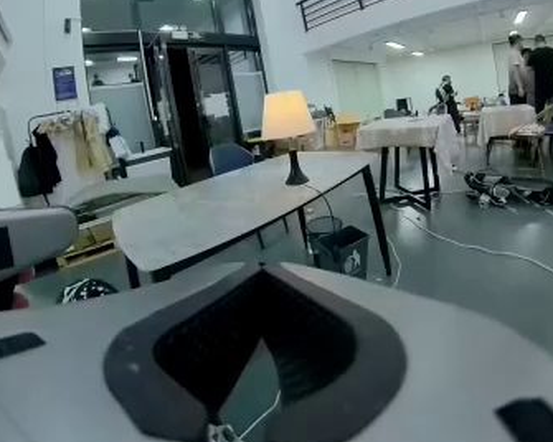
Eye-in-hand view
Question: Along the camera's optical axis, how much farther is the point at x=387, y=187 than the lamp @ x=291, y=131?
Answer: Approximately 1.78 m

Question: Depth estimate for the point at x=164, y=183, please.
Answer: Approximately 2.62 m

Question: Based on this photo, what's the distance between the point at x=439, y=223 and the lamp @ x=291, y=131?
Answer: Approximately 1.58 m

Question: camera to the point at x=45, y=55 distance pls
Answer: Approximately 1.97 m

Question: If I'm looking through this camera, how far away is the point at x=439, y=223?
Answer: Approximately 1.80 m

